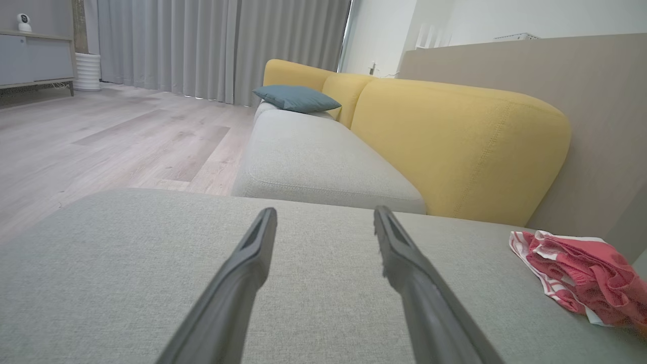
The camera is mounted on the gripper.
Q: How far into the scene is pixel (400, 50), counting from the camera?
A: ~1.79 m
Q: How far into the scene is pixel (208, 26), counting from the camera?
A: ~3.07 m
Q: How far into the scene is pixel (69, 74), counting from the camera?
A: ~2.11 m
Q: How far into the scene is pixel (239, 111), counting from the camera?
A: ~3.08 m
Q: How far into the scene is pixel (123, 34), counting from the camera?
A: ~2.94 m
